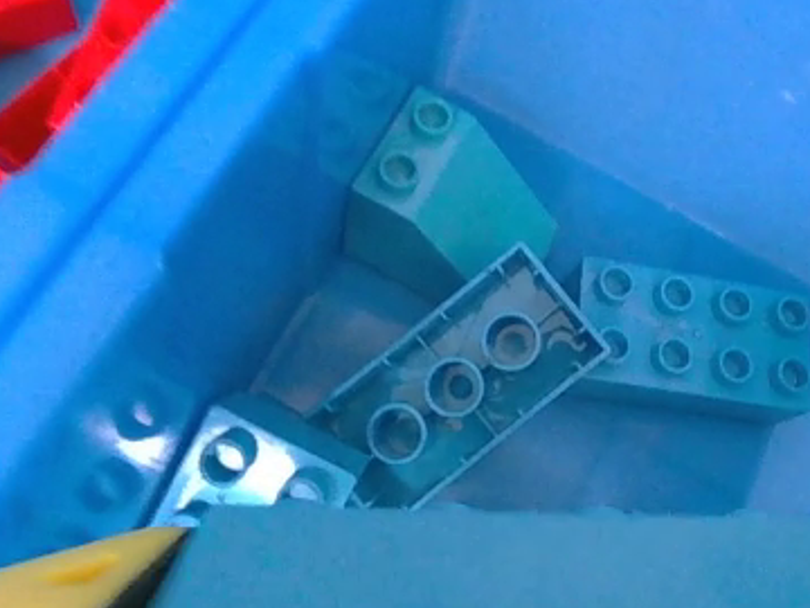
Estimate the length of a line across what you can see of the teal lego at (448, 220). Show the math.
Actual size ≈ 4.2 cm
Edges: (412, 287), (492, 141)
Size in pixels = √((492 − 412)² + (287 − 141)²) = 166 px
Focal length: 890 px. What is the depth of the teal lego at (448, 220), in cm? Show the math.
Depth = focal length × actual size ÷ size in pixels = 890 × 4.2 ÷ 166 = 22.5 cm
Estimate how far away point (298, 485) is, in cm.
17.0
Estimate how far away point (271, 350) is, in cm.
21.3
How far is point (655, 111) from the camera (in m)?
0.219
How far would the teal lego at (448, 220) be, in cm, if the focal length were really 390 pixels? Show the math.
Depth = focal length × actual size ÷ size in pixels = 390 × 4.2 ÷ 166 = 9.9 cm
